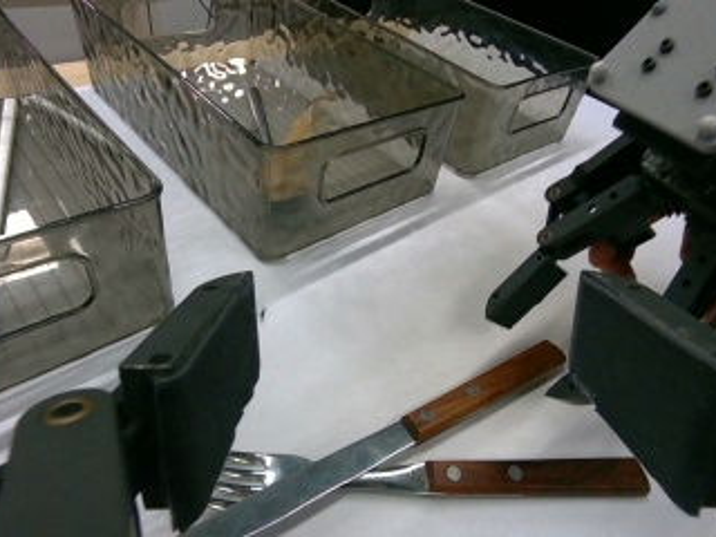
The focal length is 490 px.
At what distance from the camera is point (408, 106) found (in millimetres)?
349

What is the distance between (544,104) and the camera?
38.8cm

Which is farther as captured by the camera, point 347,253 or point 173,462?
point 347,253

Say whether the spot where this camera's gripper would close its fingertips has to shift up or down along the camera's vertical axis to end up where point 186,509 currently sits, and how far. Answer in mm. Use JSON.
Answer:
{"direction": "down", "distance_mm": 28}

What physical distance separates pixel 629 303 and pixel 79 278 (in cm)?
25.5

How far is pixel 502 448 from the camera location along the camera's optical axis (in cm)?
21.7

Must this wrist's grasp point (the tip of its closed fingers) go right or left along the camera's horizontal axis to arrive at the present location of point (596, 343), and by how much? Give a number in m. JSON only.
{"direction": "right", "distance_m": 0.031}

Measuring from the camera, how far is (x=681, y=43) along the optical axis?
150 mm

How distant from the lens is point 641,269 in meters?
0.327

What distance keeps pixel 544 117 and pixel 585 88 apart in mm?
52

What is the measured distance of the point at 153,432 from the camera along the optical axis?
0.226ft

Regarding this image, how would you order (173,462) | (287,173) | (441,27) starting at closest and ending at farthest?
(173,462), (287,173), (441,27)

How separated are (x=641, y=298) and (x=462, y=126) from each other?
0.995 feet

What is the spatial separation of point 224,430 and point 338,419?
140 millimetres

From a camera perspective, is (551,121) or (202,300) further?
(551,121)

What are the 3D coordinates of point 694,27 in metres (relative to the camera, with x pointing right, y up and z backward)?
(0.107, 0.076, -0.148)

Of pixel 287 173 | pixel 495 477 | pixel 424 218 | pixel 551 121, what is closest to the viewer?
pixel 495 477

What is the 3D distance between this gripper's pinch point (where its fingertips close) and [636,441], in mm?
51

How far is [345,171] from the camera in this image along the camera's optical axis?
0.358 metres

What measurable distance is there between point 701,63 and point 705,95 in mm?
11

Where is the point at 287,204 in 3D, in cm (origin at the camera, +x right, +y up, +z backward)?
(-3.7, 3.4, -25.9)

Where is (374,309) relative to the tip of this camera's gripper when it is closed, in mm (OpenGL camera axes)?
(-5, -15, -155)

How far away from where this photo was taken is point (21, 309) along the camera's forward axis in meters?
0.233

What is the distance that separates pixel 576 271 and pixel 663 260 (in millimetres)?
78

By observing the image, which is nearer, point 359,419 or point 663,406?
point 663,406

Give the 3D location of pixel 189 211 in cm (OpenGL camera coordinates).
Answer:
(-10.5, 3.6, -30.7)

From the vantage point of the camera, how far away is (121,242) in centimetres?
19.6
